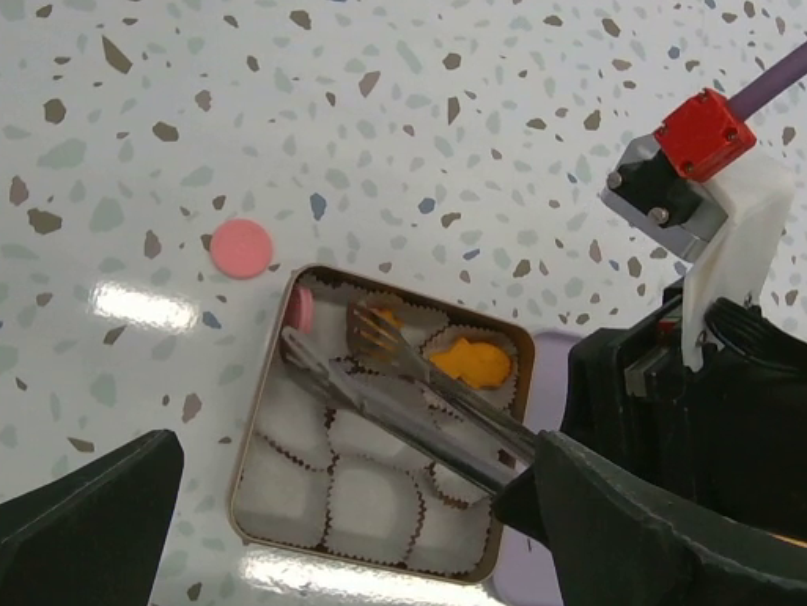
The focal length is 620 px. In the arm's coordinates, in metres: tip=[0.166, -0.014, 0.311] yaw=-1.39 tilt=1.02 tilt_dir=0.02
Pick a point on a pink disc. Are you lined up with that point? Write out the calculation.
Pink disc: pixel (241, 247)
Spot straight below the gripper: (270, 439)
Offset right in the image ≈ -0.023 m
Offset up in the image ≈ 0.138 m
Image right, in the arm's axes = (cos(yaw), sin(yaw)) = (cos(-1.39), sin(-1.39)) = (0.180, -0.984)
Image up, in the arm's axes = (-sin(yaw), cos(yaw)) = (0.984, 0.180)
Move = offset right × image right + offset up × image up = -0.023 × (0.180, -0.984) + 0.138 × (0.984, 0.180) = (0.132, 0.047) m
Target = tip + move = (0.166, -0.014) + (0.132, 0.047) = (0.298, 0.033) m
Distance to move = √(0.132² + 0.047²) = 0.140 m
Lined up (within 0.02 m)? 0.140 ≥ 0.02, so no
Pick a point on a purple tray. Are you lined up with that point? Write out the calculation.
Purple tray: pixel (524, 581)
Spot straight below the gripper: (270, 439)
Offset right in the image ≈ 0.197 m
Offset up in the image ≈ -0.109 m
Image right, in the arm's axes = (cos(yaw), sin(yaw)) = (cos(-1.39), sin(-1.39)) = (0.180, -0.984)
Image up, in the arm's axes = (-sin(yaw), cos(yaw)) = (0.984, 0.180)
Move = offset right × image right + offset up × image up = 0.197 × (0.180, -0.984) + (-0.109) × (0.984, 0.180) = (-0.072, -0.213) m
Target = tip + move = (0.166, -0.014) + (-0.072, -0.213) = (0.094, -0.227) m
Distance to move = √((-0.072)² + (-0.213)²) = 0.225 m
Lined up (within 0.02 m)? 0.225 ≥ 0.02, so no
